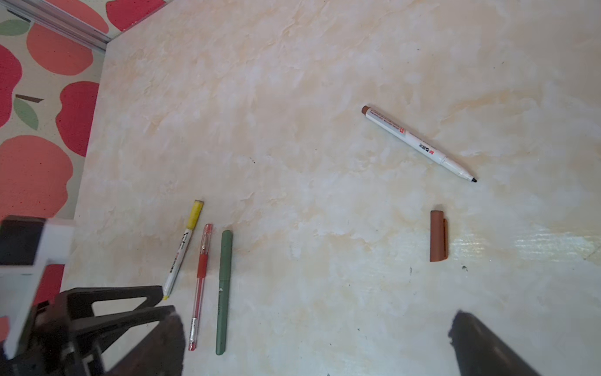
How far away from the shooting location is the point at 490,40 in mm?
257

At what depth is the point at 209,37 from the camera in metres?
0.51

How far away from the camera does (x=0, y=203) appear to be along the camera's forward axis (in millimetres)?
631

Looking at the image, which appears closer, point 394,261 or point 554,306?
point 554,306

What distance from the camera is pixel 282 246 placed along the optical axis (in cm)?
35.8

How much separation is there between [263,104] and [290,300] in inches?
9.57

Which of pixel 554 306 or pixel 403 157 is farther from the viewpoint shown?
pixel 403 157

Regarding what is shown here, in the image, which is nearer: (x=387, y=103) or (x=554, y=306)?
(x=554, y=306)

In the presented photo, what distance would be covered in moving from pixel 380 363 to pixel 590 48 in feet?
1.01

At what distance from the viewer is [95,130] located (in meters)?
0.70

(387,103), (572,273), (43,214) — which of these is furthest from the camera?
(43,214)

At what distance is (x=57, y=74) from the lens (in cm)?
71.8

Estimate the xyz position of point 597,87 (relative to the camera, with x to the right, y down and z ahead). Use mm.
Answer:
(234, -74, 210)

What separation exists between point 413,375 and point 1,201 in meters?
0.80

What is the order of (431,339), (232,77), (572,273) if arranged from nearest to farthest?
1. (572,273)
2. (431,339)
3. (232,77)

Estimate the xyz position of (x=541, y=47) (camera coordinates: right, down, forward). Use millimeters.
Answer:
(211, -115, 234)

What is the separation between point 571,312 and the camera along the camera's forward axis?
20.8cm

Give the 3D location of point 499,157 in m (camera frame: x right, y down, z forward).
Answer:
(0.173, -0.025, 0.243)

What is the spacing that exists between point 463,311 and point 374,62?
0.817 feet

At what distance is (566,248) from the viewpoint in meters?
0.21

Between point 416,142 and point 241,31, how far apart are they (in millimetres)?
343

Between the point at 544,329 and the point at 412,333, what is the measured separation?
0.322ft

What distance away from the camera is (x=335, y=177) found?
1.083 feet
